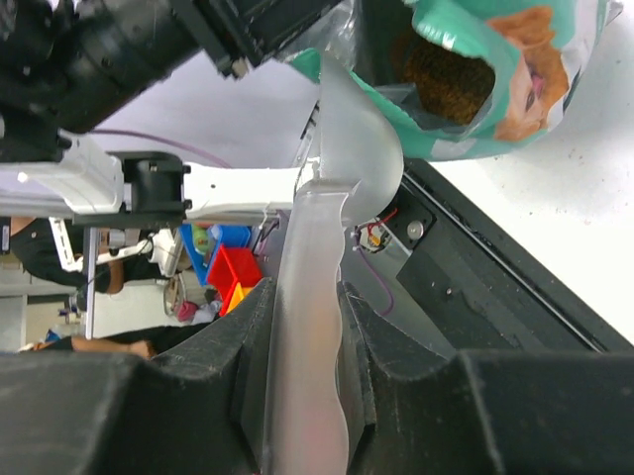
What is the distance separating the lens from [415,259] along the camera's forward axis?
0.61 m

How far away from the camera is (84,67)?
0.715 ft

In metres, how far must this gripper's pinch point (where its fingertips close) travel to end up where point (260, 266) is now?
0.85

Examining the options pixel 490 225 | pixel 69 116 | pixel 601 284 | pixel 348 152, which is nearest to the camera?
pixel 348 152

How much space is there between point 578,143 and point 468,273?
0.675 ft

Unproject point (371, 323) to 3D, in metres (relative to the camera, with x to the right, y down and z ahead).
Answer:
(0.014, 0.022, 0.097)

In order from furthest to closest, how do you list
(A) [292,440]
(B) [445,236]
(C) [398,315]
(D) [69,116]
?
1. (C) [398,315]
2. (B) [445,236]
3. (D) [69,116]
4. (A) [292,440]

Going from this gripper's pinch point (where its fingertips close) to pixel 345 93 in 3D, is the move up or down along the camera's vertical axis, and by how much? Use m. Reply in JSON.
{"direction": "up", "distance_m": 0.079}

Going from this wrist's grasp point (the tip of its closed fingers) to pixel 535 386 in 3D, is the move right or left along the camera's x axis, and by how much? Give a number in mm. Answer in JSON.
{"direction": "right", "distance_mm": 21}

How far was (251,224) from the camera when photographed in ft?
3.02

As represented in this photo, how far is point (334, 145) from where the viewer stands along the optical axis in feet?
0.51

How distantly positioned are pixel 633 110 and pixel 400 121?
0.28 meters

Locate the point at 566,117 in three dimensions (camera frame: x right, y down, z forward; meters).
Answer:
(0.290, -0.137, 0.446)

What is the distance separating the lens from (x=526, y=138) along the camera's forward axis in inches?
12.97

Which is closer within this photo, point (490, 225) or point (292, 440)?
point (292, 440)

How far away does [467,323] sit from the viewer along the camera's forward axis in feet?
1.76

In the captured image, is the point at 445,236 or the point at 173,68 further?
the point at 445,236

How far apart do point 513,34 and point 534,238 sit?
10.80 inches

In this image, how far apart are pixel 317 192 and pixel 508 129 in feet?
0.74

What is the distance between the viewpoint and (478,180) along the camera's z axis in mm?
530

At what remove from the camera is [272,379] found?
0.12 meters

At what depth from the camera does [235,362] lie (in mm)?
70

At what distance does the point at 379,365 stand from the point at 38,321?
132.32 inches

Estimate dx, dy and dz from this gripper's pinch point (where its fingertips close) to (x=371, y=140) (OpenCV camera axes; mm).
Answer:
(26, -57, 8)

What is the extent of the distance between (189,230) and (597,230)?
3.404 feet

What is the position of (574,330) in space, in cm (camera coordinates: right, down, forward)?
(29.3, 10.6, 43.6)

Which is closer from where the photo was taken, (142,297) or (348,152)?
(348,152)
